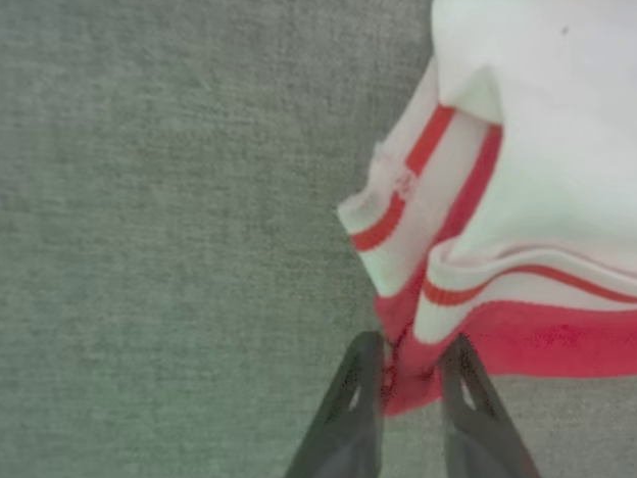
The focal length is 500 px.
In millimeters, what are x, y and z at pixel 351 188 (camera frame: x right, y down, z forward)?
(7, -11, 112)

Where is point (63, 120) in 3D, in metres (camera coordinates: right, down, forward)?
(-0.049, -0.023, 0.110)

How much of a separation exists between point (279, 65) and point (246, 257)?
0.041 metres

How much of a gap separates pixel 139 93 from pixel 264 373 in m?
0.066

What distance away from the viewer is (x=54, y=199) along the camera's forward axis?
0.113 metres

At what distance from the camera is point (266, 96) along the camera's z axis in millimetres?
109

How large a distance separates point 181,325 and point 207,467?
3.8 centimetres

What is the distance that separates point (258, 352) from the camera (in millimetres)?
121

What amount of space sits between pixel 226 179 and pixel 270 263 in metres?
0.020

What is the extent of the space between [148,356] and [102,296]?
1.7 centimetres

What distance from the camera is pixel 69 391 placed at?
12.2 cm

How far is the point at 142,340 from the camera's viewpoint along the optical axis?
0.393 feet

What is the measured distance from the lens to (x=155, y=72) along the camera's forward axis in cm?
10.8

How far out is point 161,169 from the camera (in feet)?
0.366

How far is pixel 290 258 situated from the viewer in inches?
4.54

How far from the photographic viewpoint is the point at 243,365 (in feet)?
0.398

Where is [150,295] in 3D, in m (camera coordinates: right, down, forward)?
(-0.036, 0.012, 0.117)

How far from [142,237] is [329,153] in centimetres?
4.3
